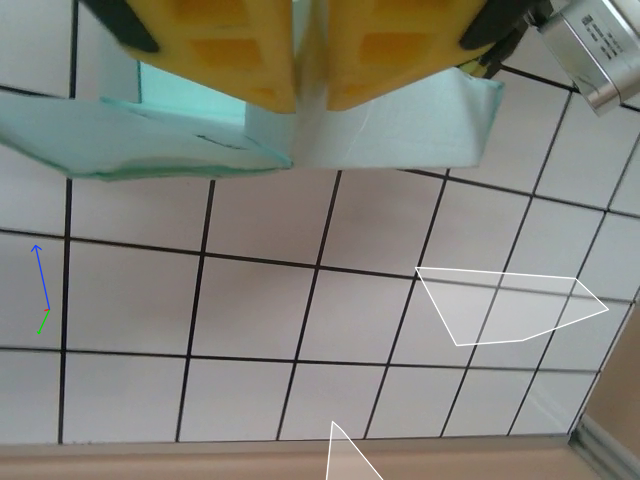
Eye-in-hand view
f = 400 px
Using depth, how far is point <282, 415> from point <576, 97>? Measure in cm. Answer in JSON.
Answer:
{"estimate_cm": 41.7}
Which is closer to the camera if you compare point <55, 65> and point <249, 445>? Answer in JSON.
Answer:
{"estimate": "point <55, 65>"}
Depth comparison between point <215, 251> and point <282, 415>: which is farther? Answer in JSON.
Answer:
{"estimate": "point <282, 415>"}
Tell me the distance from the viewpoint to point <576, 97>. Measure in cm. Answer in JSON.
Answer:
{"estimate_cm": 35.9}
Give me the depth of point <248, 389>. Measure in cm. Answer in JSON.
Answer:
{"estimate_cm": 38.1}
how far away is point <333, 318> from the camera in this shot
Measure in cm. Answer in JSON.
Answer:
{"estimate_cm": 37.7}
